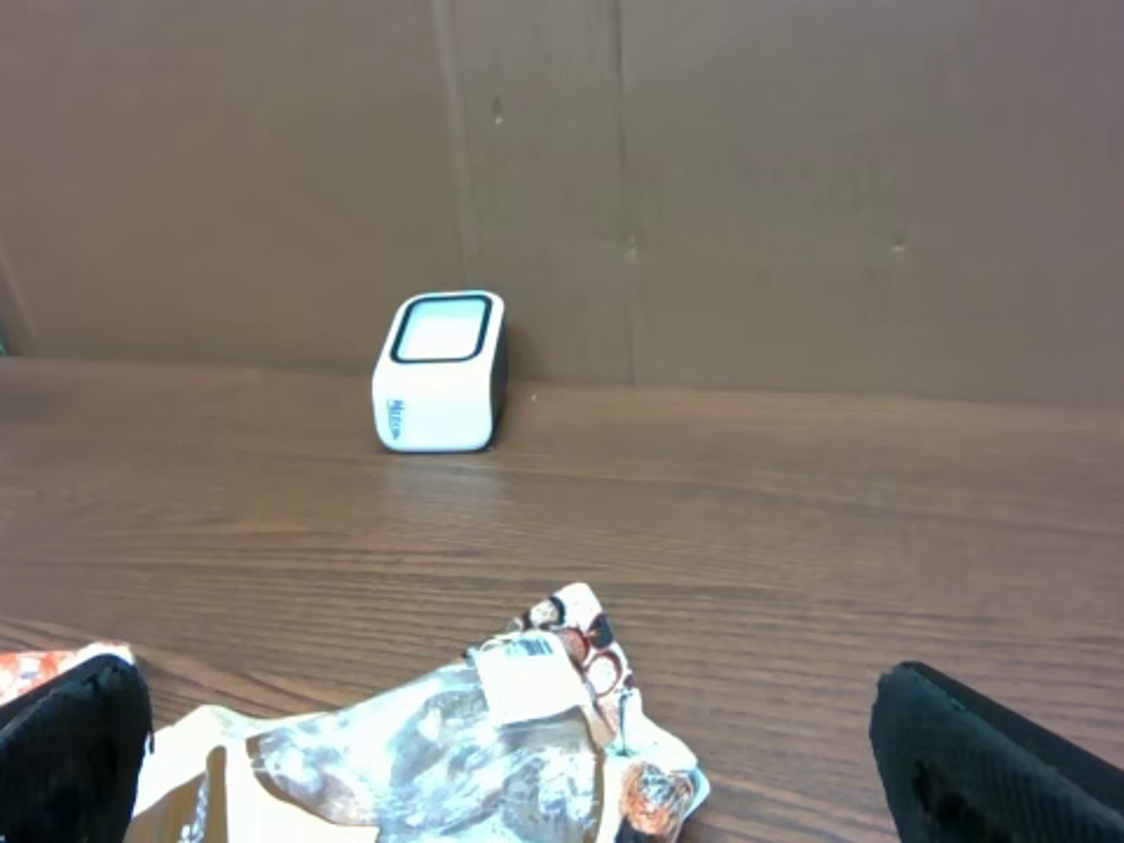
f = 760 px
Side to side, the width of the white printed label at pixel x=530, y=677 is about 1.5 inches.
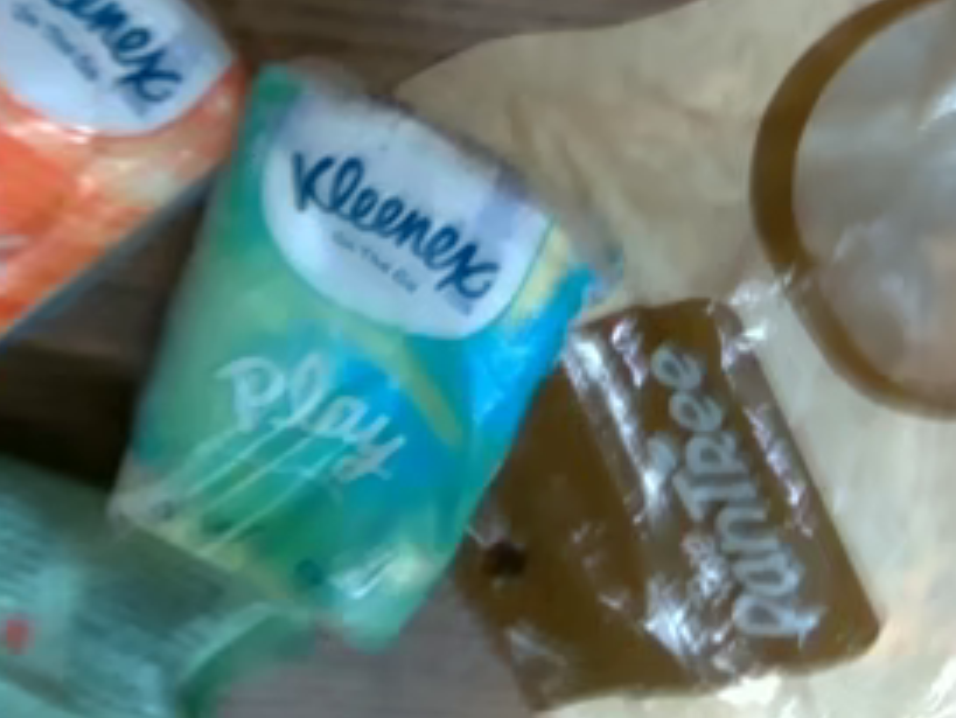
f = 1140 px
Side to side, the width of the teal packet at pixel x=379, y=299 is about 2.0 inches.
